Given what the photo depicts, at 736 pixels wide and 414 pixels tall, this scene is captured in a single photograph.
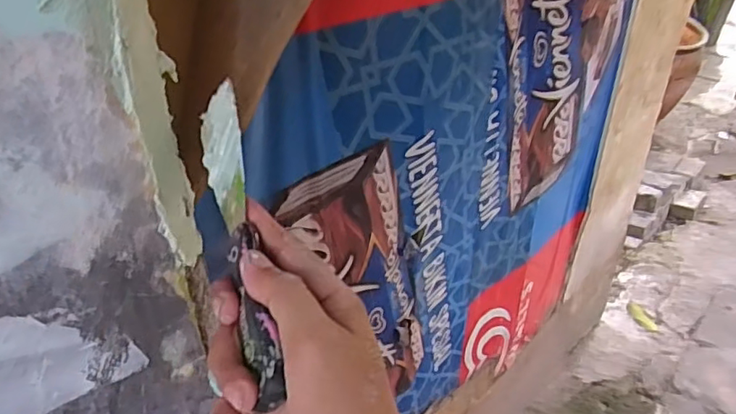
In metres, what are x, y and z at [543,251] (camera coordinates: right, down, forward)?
(0.467, 0.118, 1.527)

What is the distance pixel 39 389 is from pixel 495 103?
88.4 cm

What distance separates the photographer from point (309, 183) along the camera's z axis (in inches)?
31.23

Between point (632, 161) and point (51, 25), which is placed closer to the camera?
point (51, 25)

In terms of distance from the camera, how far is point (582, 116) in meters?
1.350

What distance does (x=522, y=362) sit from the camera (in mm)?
1751

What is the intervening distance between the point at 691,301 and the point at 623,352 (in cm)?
47.7

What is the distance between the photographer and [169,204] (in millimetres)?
349

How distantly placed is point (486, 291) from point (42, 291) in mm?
1116

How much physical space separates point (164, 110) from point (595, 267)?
183.8 cm

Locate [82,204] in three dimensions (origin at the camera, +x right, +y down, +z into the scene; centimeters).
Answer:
(-15.8, -0.1, 31.6)

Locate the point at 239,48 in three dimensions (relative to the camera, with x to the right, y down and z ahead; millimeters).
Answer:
(-118, -145, 529)

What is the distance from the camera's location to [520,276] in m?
1.430

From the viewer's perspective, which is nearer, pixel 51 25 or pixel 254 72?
pixel 51 25

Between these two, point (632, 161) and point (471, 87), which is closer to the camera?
point (471, 87)

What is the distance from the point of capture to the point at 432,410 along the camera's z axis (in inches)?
54.18

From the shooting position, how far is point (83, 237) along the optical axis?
0.324 meters

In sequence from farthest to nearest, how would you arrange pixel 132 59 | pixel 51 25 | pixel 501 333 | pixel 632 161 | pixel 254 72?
1. pixel 632 161
2. pixel 501 333
3. pixel 254 72
4. pixel 132 59
5. pixel 51 25

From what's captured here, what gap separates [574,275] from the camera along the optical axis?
5.972 feet

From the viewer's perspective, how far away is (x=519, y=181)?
124.2 cm

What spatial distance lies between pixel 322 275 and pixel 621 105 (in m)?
1.495

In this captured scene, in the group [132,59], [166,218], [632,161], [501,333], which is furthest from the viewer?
[632,161]

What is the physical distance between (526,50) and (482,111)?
0.147m
